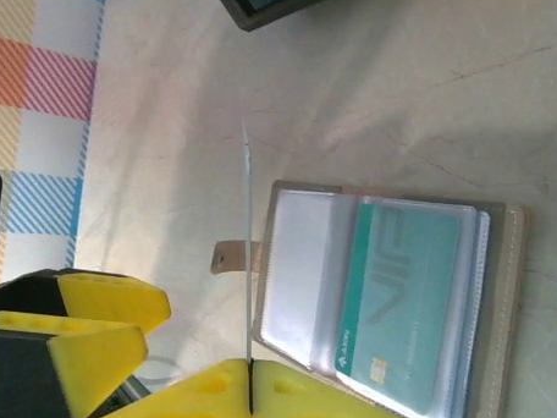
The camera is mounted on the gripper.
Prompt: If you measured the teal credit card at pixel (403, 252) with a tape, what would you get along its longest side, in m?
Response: 0.088 metres.

